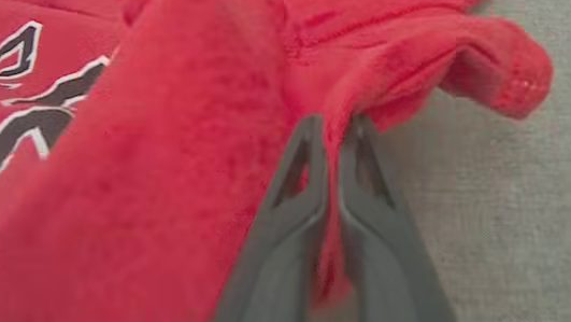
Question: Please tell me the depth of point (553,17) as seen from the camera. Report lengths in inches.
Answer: Roughly 8.1 inches.

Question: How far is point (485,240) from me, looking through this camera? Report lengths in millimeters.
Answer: It's 151 millimeters away.

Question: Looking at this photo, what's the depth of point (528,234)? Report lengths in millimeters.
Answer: It's 149 millimeters away.

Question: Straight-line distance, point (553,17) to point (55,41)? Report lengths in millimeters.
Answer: 211 millimeters or so.

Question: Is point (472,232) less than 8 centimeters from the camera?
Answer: No

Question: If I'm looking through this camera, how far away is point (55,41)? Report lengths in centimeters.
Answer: Roughly 22.9 centimeters from the viewpoint.

